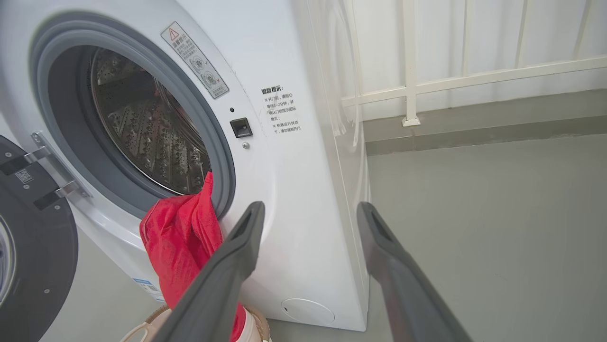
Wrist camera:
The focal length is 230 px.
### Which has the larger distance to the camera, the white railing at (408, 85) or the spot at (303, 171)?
the white railing at (408, 85)

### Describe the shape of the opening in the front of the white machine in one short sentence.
The opening is round.

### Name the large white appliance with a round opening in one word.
Washer

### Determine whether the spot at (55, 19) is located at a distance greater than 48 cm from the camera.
nope

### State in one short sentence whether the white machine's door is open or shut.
The machine's door is open.

